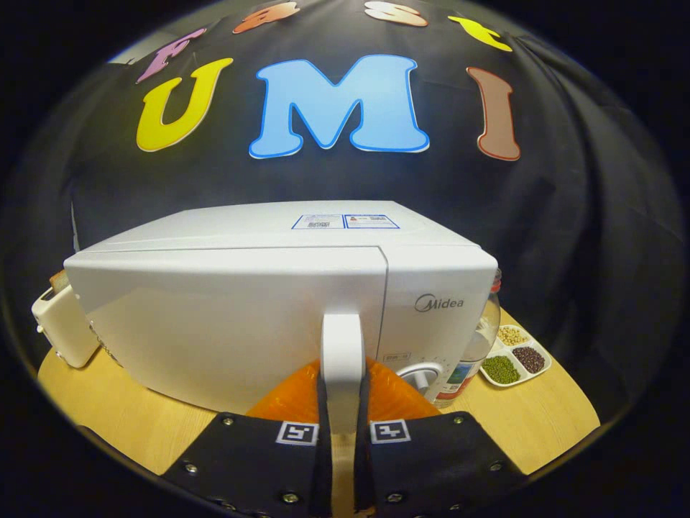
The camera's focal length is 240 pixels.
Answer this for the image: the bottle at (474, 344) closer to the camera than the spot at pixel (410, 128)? Yes
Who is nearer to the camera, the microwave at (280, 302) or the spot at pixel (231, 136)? The microwave at (280, 302)
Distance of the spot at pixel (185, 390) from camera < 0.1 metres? No
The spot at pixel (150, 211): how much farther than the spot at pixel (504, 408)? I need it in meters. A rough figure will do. 0.26 metres
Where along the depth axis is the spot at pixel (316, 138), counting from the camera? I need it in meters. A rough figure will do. 0.39 metres
